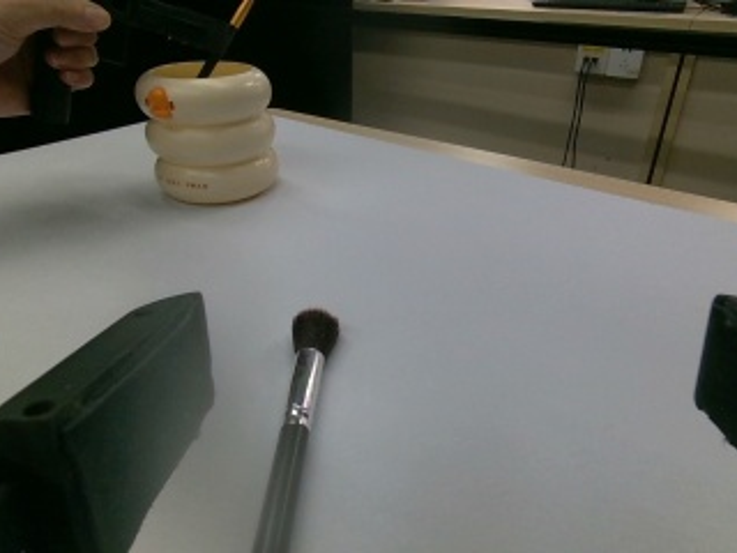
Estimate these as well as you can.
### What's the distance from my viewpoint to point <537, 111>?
147.9 cm

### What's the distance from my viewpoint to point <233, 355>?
26.1 cm

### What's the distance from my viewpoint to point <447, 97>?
165.0 cm

